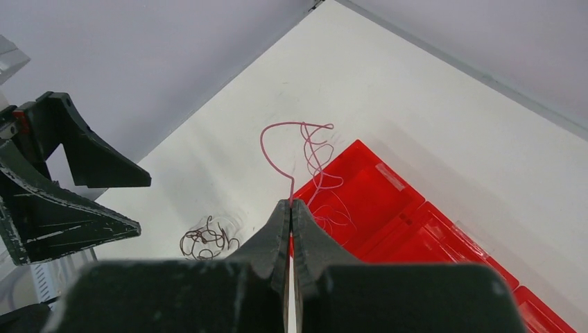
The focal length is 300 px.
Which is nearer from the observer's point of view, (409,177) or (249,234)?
(409,177)

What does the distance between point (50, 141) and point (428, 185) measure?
0.457 metres

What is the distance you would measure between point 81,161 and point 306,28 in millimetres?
499

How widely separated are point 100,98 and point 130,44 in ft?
0.379

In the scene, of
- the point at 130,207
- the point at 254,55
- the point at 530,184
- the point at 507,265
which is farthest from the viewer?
the point at 254,55

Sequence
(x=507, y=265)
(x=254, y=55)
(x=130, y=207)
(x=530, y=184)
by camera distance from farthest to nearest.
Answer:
(x=254, y=55) → (x=130, y=207) → (x=530, y=184) → (x=507, y=265)

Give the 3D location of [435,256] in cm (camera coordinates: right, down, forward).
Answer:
(18.7, 11.6, 39.7)

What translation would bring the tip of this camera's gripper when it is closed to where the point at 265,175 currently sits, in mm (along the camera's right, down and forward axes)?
(-49, -6, 372)

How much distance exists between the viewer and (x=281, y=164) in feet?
1.711

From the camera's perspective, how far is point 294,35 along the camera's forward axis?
2.087ft

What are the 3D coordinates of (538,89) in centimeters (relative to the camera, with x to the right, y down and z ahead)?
(35.4, -11.6, 43.0)

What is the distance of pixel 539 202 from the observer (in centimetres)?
38.8

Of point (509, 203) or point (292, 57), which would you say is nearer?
point (509, 203)

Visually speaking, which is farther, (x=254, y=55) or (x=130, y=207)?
(x=254, y=55)

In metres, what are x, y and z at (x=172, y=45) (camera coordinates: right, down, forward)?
(-0.233, -0.236, 0.567)

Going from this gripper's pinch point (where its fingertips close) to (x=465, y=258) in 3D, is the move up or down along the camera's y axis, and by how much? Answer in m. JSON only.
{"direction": "down", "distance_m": 0.093}

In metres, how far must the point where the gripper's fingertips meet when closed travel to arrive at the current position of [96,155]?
0.265

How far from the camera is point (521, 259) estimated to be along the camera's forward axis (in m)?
0.370

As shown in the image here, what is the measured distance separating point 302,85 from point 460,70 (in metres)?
0.273

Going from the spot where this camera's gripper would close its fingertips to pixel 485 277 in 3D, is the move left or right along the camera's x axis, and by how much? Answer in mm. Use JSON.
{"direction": "right", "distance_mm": 22}

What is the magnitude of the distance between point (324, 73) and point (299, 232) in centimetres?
52.0

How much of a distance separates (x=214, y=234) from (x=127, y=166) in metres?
0.217

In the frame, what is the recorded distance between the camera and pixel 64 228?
9.40 inches

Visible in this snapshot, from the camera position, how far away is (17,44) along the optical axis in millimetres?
431

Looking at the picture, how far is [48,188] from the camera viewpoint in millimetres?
221

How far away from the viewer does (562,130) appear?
16.26 inches

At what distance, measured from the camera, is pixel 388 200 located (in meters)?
0.440
